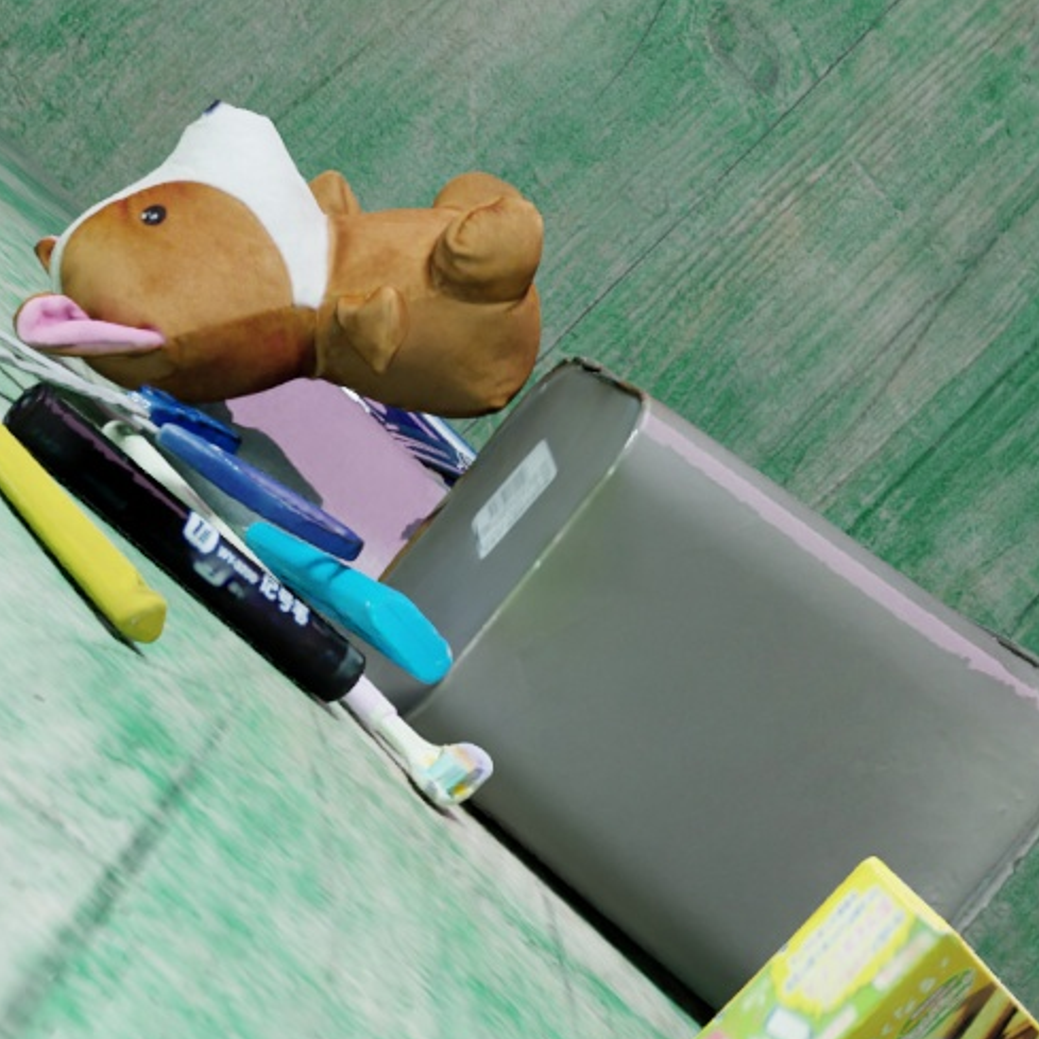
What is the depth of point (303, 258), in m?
0.69
